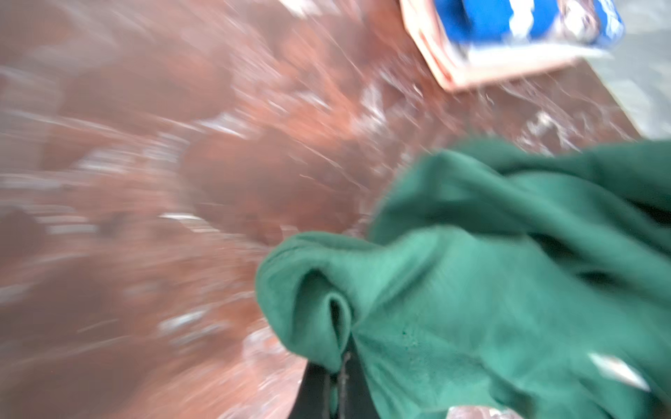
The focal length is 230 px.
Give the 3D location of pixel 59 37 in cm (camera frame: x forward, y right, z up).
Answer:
(19.2, -22.5, 13.1)

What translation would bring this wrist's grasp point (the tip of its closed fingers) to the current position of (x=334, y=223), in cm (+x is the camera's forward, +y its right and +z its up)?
(10.8, 0.1, 3.9)

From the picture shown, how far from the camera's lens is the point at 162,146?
187mm

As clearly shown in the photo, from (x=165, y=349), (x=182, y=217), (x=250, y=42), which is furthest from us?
(x=250, y=42)

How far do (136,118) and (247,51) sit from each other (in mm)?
113

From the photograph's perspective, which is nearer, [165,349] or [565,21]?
[165,349]

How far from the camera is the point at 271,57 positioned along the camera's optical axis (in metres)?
0.235

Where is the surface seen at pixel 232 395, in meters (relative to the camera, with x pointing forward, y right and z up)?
(0.153, -0.066, -0.114)

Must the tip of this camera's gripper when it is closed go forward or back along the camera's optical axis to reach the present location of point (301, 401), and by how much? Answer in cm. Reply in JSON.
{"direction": "back", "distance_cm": 3.3}

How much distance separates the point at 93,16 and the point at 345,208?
0.269m

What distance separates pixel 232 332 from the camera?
16.3cm

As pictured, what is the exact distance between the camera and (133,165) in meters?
0.178

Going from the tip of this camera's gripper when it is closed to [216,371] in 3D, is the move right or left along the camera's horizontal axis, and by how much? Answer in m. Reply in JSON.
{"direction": "left", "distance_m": 0.077}

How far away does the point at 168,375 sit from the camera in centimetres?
14.9

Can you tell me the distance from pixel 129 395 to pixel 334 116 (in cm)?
24.5

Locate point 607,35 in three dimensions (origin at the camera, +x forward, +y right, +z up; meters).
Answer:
(0.290, 0.339, 0.200)

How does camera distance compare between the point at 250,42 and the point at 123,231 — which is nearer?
the point at 123,231

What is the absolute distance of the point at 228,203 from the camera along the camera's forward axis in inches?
7.34

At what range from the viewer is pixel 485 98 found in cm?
29.0

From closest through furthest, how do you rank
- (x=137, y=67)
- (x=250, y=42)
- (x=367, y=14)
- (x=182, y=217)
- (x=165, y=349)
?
(x=165, y=349)
(x=182, y=217)
(x=137, y=67)
(x=250, y=42)
(x=367, y=14)

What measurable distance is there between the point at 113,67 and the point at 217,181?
0.417ft

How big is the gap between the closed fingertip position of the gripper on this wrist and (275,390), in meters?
0.100

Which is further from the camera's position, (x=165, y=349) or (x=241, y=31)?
(x=241, y=31)

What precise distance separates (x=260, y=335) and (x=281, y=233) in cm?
7.0

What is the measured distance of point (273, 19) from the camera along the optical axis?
249 millimetres

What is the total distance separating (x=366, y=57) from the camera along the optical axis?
26.4 centimetres

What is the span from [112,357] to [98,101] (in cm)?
17.7
